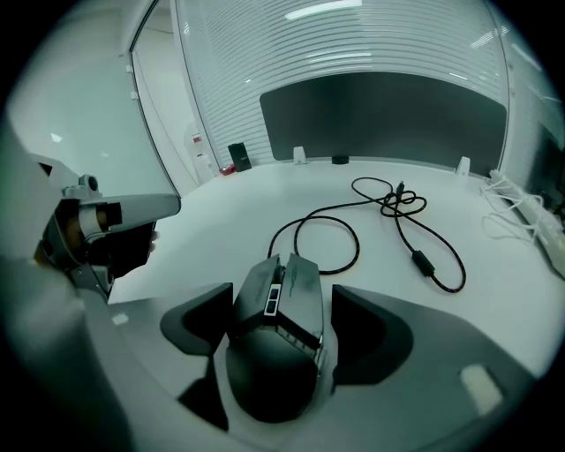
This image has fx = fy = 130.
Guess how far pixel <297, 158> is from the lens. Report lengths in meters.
0.423 meters
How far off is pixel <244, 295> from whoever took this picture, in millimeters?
91 millimeters
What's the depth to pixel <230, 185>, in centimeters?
40.6 centimeters
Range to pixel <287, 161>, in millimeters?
471 millimeters
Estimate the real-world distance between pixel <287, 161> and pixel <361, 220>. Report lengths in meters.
0.389 meters
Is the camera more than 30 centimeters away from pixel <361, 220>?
No
